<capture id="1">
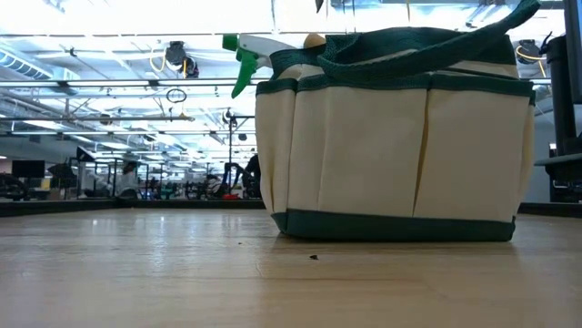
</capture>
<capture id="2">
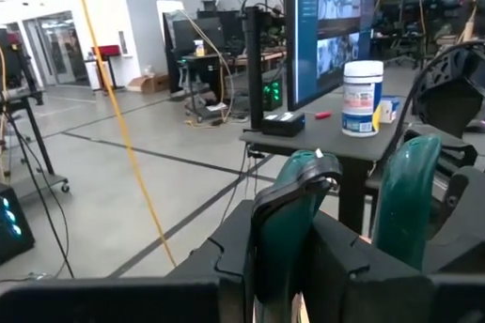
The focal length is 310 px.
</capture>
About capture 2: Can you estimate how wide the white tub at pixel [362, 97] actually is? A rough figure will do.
111 mm.
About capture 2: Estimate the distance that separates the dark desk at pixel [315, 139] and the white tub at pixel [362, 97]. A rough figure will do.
188 mm.
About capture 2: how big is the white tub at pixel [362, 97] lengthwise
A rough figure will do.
227 mm.
